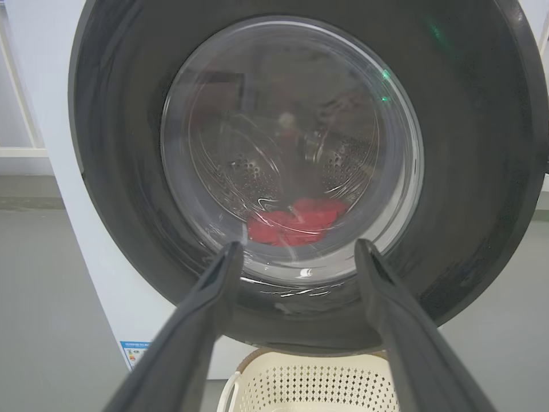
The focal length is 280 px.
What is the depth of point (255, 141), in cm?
39.2
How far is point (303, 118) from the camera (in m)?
0.38
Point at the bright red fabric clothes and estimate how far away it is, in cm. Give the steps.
Pixel: (297, 220)
Edges: (251, 239), (344, 208)
Apparent size = sqrt((344 - 251)**2 + (239 - 208)**2) = 98 px
Real size ~ 15.9 cm
Distance from the camera = focal length * real size / apparent size = 280 * 15.9 / 98 = 45.4 cm
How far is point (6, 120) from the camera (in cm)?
110.9
